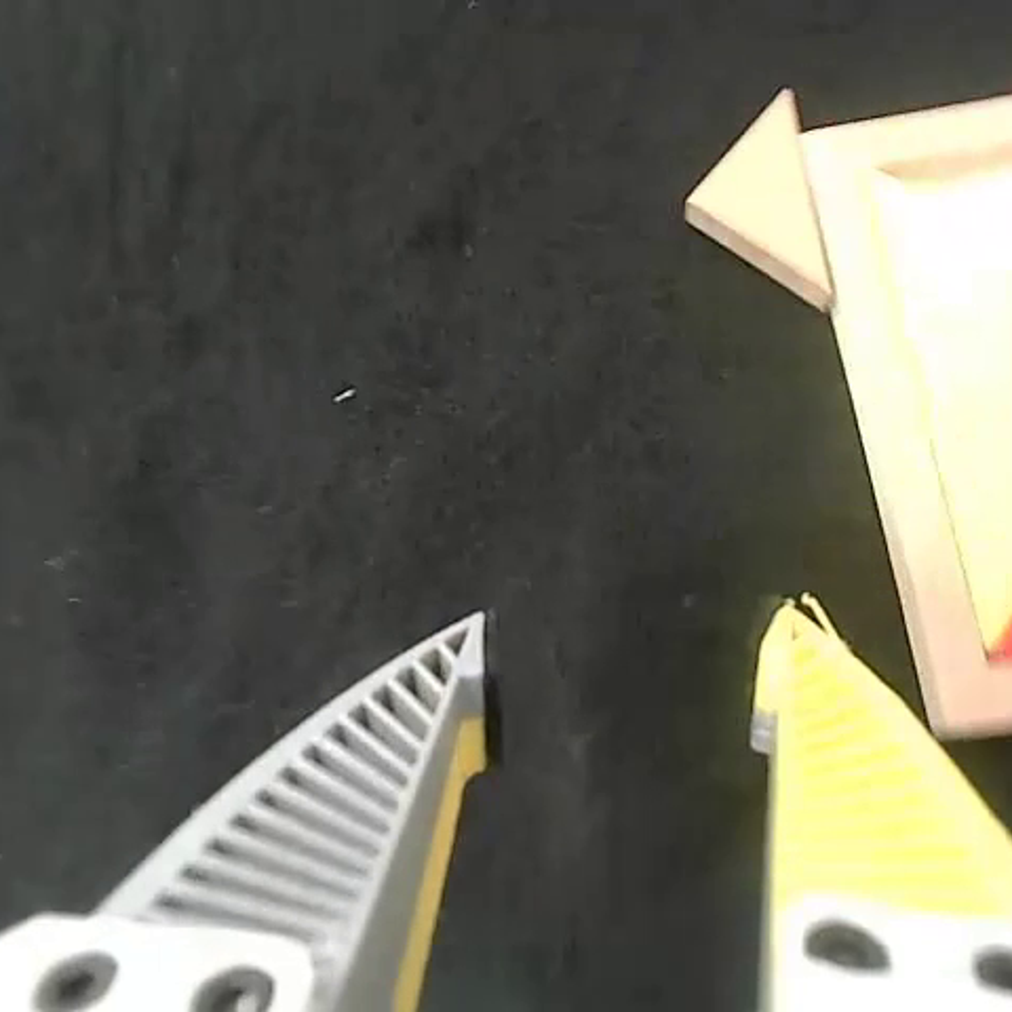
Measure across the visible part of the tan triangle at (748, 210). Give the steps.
Real size: about 2.5 cm
Opposite edges: (688, 222), (813, 199)
Size in pixels = sqrt((813 - 688)^2 + (222 - 199)^2) = 127 px
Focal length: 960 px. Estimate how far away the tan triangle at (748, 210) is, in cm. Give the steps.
Depth = focal length * real size / size in pixels = 960 * 2.5 / 127 = 18.9 cm
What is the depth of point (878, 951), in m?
0.074
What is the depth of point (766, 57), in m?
0.208
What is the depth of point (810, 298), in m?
0.191
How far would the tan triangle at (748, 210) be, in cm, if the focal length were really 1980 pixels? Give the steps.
Depth = focal length * real size / size in pixels = 1980 * 2.5 / 127 = 39.0 cm
